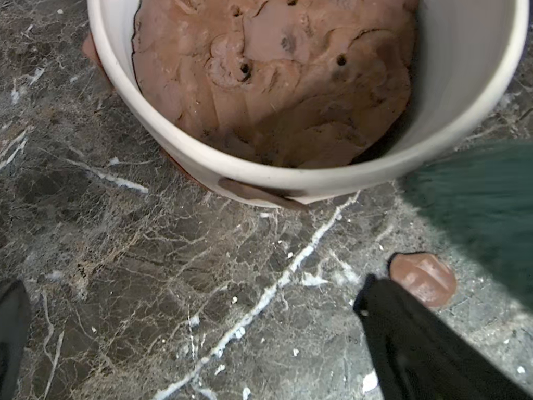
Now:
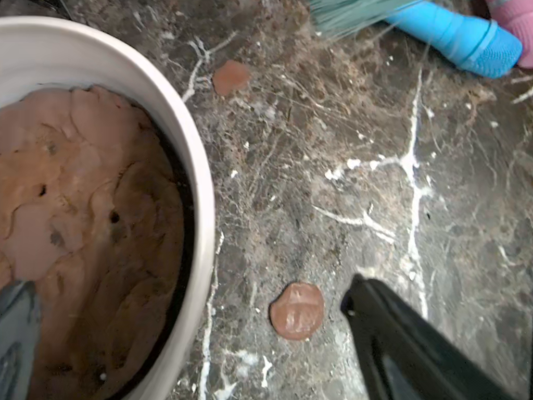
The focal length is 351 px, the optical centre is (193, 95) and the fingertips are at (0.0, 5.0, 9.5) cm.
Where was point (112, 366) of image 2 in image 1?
[280, 165]
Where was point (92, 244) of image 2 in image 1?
[312, 68]
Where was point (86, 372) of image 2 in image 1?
[258, 154]
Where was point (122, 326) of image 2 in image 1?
[305, 142]
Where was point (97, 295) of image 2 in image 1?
[298, 106]
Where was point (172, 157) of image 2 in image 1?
[417, 49]
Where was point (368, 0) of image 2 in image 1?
out of view
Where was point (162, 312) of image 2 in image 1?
[350, 155]
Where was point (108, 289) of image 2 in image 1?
[309, 107]
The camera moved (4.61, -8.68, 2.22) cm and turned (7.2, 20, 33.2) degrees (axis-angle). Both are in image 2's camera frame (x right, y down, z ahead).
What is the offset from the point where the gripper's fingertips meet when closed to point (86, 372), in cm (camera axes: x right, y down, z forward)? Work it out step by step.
Same point in image 1: (258, 154)
Lens distortion: small, but non-square pixels can throw off triangulation
Depth by eye ≈ 18.6 cm
Right of the camera ≈ -5.7 cm
Down from the camera ≈ 13.7 cm
From the fingertips = (right, down, depth) − fingertips = (-5.7, 13.7, 18.6) − (0.0, 5.0, 9.5) = (-5.7, 8.7, 9.1) cm
Between the fingers? no
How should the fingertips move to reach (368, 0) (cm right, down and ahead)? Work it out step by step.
Same point in image 1: out of view, so can't triangulate
Depth by eye ≈ 15.0 cm
Right of the camera ≈ 7.5 cm
Down from the camera ≈ -3.8 cm
From the fingertips = (right, down, depth) − fingertips = (7.5, -3.8, 15.0) − (0.0, 5.0, 9.5) = (7.5, -8.8, 5.5) cm
Between the fingers? no
